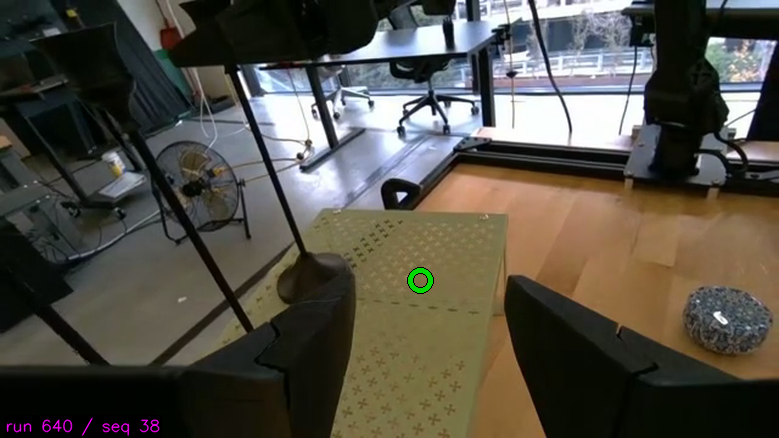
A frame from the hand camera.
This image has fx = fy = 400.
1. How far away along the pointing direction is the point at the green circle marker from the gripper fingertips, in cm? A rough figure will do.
21 cm
